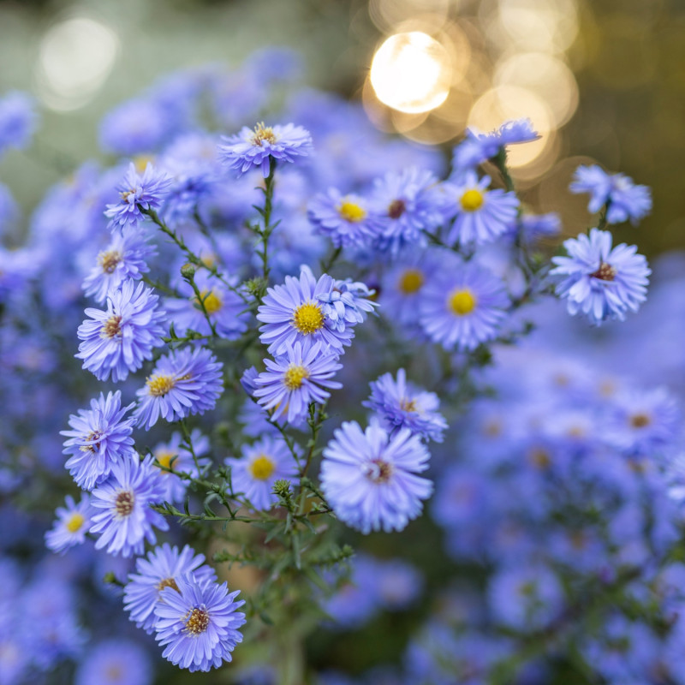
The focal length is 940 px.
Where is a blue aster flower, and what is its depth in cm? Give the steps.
Position in the image: (375, 477)
Edges: (331, 440), (418, 514)
Size in the image = sqrt((418 - 331)^2 + (514 - 440)^2) = 114 px
True size ≈ 3.4 cm
Distance = focal length * true size / size in the image = 940 * 3.4 / 114 = 28.0 cm
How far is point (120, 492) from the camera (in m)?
0.296
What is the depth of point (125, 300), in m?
0.302
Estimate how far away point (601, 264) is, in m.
0.316
